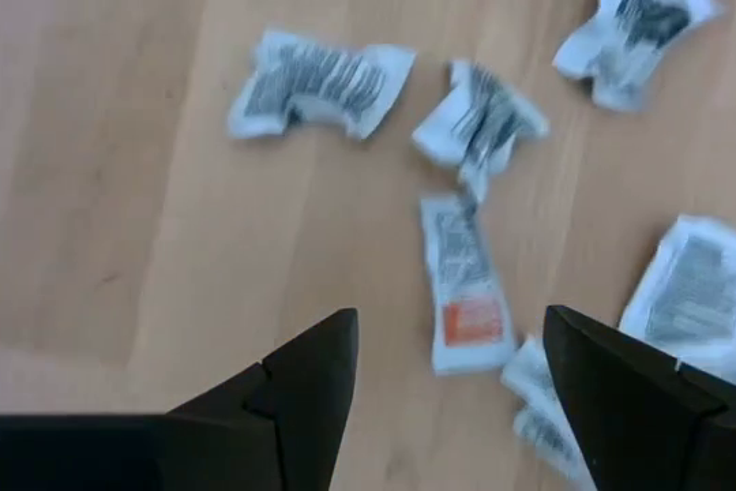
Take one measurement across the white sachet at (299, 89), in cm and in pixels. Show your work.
Actual span ≈ 4.7 cm
Opposite edges: (246, 83), (394, 101)
Span in the image = √((394 − 246)² + (101 − 83)²) = 149 px
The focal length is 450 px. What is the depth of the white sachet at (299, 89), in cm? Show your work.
Depth = focal length × actual span / span in the image = 450 × 4.7 / 149 = 14.2 cm
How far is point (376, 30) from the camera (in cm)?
15.3
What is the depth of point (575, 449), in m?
0.155
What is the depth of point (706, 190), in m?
0.164
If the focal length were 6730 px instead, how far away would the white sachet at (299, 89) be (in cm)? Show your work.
Depth = focal length × actual span / span in the image = 6730 × 4.7 / 149 = 212.3 cm
